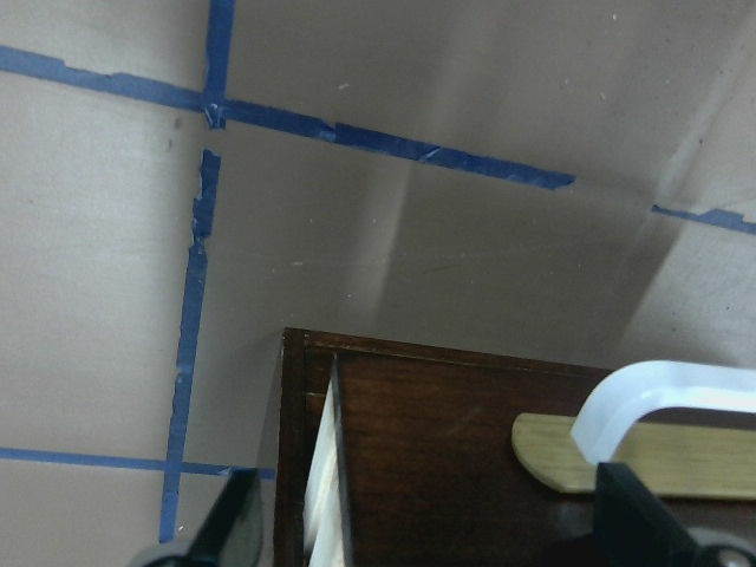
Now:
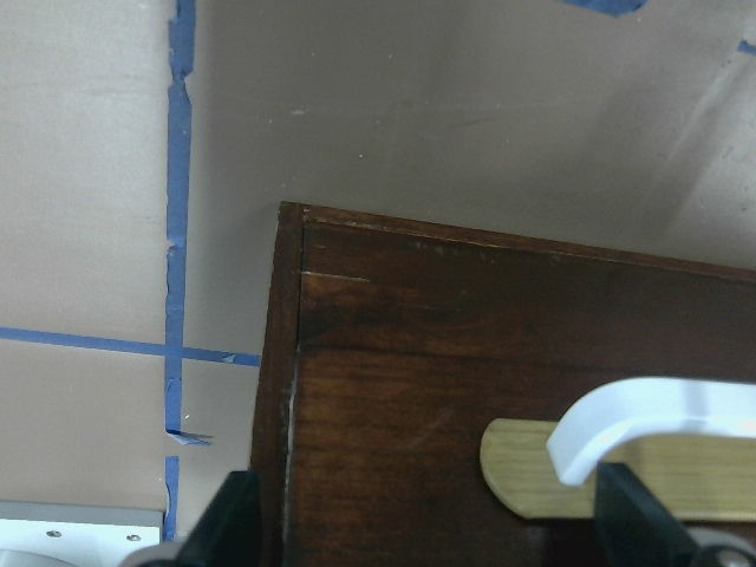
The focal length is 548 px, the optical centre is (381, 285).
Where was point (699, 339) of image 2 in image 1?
hidden
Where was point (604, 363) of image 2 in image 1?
hidden
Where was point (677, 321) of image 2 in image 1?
hidden
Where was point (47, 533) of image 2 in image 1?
out of view
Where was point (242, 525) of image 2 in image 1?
on the gripper
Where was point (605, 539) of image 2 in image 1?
on the gripper
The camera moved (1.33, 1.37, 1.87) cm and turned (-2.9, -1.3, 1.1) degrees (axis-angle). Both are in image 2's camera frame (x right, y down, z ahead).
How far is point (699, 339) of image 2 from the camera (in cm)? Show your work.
In image 1: hidden, so can't triangulate
Depth by eye ≈ 25.4 cm
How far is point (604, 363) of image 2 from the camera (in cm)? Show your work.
In image 1: hidden, so can't triangulate
Depth by eye ≈ 22.9 cm
